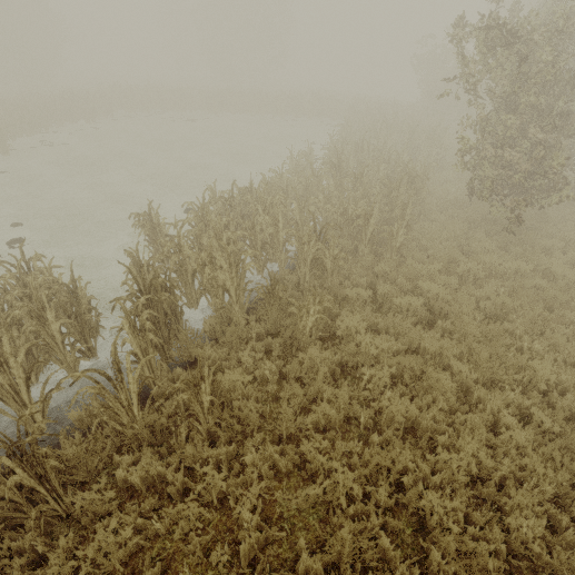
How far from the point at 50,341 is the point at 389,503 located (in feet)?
18.2

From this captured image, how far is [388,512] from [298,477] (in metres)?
1.16

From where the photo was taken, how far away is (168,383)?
5.73 meters

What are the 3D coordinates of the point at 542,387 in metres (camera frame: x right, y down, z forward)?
(3.99, 1.57, 5.20)

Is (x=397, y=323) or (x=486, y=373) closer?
(x=486, y=373)

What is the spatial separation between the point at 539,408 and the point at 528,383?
19.4 inches

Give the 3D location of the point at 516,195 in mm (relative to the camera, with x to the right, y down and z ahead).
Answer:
(7241, -2891, 10828)

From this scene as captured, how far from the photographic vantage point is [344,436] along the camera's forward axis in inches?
203

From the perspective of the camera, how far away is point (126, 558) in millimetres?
3930

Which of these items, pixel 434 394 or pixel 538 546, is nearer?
pixel 538 546

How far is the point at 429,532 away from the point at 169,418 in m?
3.68

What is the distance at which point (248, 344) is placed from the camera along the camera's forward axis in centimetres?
633

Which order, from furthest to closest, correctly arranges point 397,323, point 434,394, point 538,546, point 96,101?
1. point 96,101
2. point 397,323
3. point 434,394
4. point 538,546

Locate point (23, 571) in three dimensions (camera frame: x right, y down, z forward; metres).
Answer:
(-2.73, 2.96, 3.79)

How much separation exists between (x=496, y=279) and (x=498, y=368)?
3.14 metres

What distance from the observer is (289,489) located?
4524mm

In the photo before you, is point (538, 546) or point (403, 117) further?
point (403, 117)

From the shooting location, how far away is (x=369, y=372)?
5.60 m

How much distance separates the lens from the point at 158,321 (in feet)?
20.4

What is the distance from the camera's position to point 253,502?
4098 millimetres

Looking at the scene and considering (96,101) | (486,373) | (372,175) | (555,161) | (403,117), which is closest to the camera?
(486,373)

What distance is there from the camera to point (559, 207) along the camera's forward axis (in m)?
12.6
